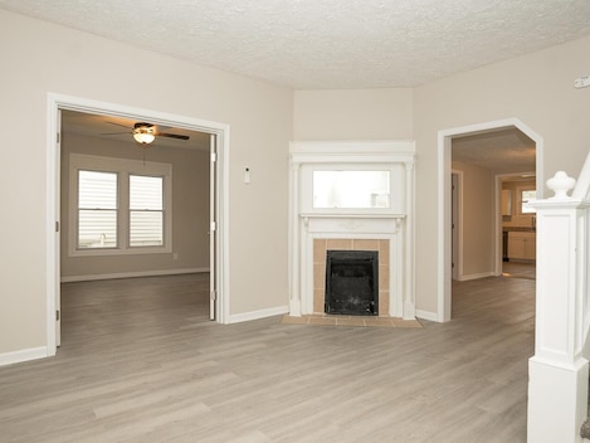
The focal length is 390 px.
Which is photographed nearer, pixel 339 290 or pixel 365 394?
pixel 365 394

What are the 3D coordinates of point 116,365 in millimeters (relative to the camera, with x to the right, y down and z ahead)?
(-1355, 1095, 2903)

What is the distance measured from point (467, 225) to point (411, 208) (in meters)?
4.20

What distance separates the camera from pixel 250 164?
172 inches

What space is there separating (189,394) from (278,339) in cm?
130

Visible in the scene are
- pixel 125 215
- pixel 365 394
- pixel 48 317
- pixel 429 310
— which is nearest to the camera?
pixel 365 394

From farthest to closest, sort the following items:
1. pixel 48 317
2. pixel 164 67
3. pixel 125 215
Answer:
pixel 125 215 → pixel 164 67 → pixel 48 317

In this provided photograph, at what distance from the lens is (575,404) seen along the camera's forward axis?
1642mm

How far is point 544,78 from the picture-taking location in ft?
11.9

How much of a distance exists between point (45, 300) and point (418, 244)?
12.4 feet

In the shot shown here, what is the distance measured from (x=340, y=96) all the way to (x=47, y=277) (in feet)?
11.7

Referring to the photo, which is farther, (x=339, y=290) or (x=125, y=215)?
(x=125, y=215)

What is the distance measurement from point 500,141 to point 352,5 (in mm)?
4234

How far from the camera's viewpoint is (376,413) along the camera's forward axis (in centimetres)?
218

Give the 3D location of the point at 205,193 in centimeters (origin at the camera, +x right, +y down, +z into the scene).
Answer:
(-202, -63, 875)

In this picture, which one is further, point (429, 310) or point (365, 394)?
point (429, 310)

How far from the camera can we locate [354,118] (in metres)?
4.66

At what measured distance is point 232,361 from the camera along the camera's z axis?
301cm

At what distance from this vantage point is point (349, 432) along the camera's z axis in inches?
77.6

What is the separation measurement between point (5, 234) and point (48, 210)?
337 millimetres

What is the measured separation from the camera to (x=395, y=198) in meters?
4.48

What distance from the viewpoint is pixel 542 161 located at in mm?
3622

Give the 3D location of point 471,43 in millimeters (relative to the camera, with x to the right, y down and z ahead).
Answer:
(1581, -1595, 3505)
